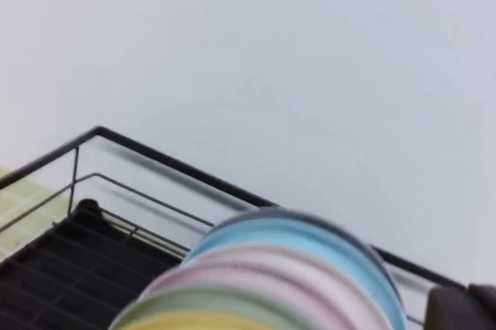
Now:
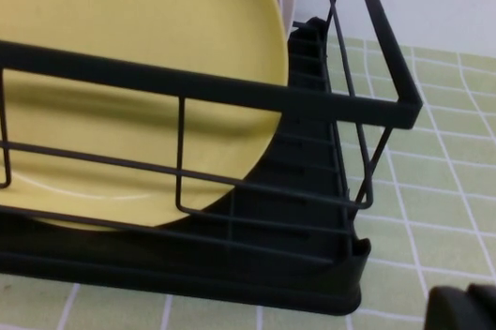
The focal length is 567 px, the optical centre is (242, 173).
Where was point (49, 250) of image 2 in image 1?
out of view
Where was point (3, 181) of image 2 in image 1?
out of view
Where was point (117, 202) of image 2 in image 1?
out of view
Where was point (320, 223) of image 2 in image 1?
out of view
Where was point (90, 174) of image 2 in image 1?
out of view
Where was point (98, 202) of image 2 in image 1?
out of view
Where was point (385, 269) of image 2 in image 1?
out of view
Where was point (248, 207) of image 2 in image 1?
out of view
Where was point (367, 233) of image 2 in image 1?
out of view
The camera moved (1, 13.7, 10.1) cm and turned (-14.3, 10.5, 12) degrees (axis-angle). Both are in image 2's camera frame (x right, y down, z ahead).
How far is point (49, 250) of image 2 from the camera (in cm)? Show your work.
Same point in image 1: out of view, so can't triangulate
Estimated depth ≈ 31.7 cm
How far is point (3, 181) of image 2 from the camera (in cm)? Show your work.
Same point in image 1: out of view, so can't triangulate
Estimated depth ≈ 32.9 cm
